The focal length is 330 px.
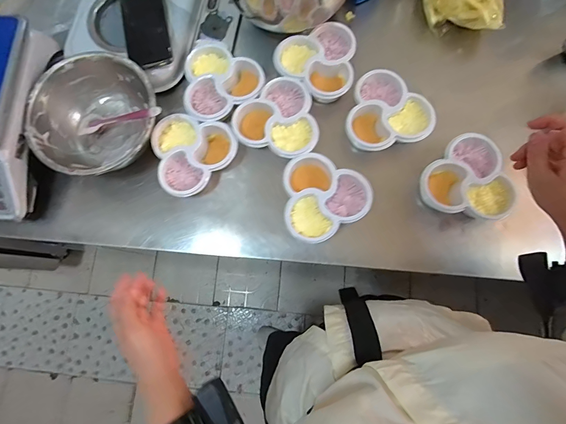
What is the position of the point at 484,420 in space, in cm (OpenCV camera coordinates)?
(12.9, 13.4, 21.6)

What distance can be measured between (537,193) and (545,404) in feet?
0.886

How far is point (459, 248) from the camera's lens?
0.547 meters

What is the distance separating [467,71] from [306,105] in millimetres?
337

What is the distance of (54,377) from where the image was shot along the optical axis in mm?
1222

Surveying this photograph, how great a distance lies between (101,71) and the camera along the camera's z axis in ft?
1.873

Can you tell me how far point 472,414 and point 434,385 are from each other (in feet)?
0.099

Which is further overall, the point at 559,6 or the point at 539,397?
the point at 559,6

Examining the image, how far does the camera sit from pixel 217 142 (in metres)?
0.582

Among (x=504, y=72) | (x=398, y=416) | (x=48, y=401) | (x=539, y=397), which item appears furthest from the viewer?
(x=48, y=401)

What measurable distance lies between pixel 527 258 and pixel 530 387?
23.7cm

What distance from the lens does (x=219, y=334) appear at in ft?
4.126

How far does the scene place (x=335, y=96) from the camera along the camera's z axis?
59.2 centimetres

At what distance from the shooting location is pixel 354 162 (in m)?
0.630

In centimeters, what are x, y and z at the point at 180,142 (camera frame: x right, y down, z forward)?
(-17.5, -11.9, 56.4)

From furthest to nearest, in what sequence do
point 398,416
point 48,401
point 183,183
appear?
point 48,401 > point 183,183 > point 398,416

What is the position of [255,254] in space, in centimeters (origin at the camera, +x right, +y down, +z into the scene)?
(-4.8, 7.2, 57.0)

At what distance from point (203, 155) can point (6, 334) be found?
50.07 inches

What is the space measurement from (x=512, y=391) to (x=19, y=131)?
2.265 feet

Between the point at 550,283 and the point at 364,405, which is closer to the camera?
the point at 364,405

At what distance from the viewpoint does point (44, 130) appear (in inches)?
22.10

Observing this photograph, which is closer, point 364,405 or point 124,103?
point 364,405

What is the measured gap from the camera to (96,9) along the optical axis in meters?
0.590
